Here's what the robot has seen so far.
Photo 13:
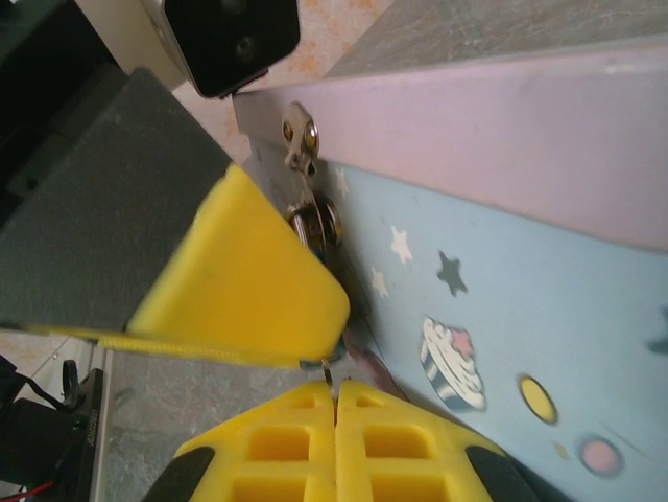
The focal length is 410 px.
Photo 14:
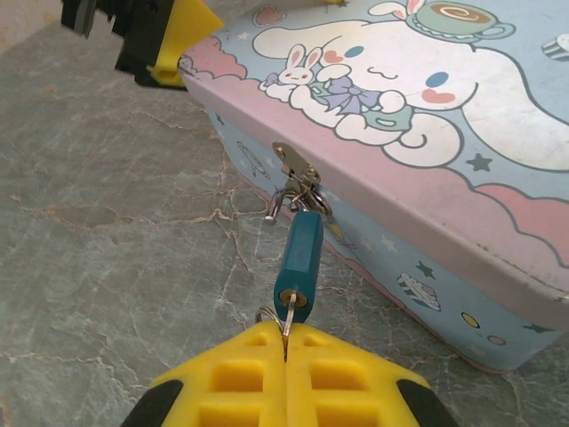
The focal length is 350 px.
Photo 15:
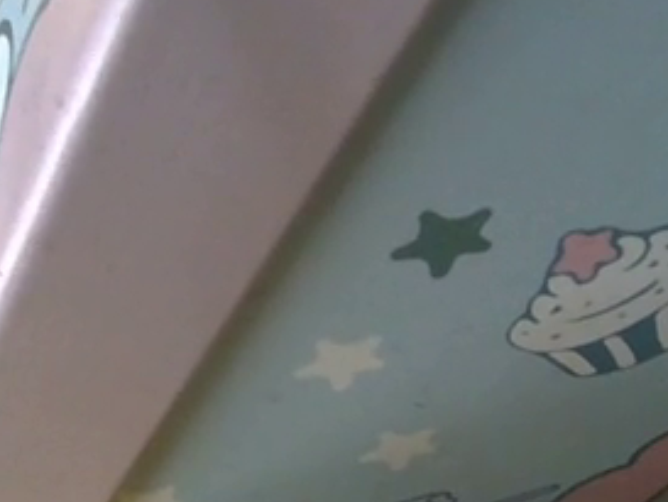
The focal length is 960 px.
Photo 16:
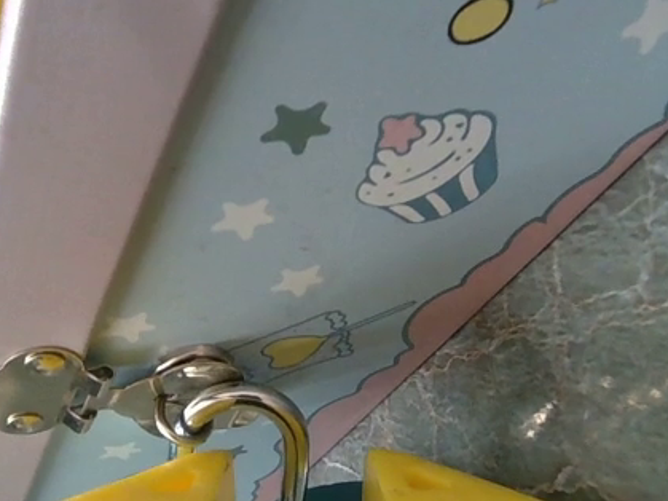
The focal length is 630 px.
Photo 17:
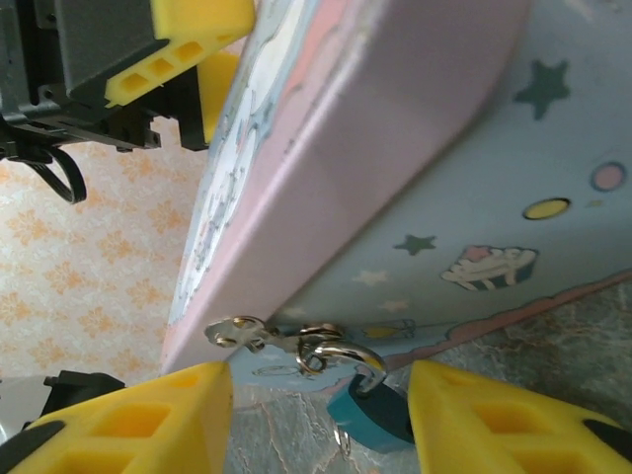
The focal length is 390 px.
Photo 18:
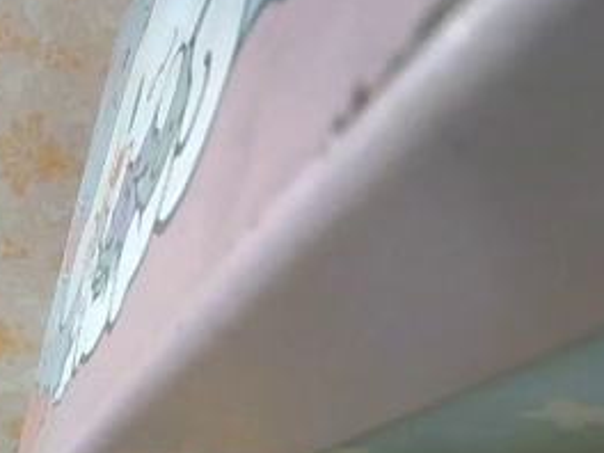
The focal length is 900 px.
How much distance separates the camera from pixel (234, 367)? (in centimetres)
5.9 cm

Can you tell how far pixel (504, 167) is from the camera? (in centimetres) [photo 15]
6.3 cm

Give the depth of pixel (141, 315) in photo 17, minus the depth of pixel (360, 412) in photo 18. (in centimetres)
61.1 cm

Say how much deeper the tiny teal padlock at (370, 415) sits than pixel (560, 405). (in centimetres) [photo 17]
4.1 cm

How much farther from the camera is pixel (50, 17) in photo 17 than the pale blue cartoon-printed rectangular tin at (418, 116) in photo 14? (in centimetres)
2.9 cm

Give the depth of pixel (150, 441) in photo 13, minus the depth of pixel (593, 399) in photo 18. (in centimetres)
25.6 cm

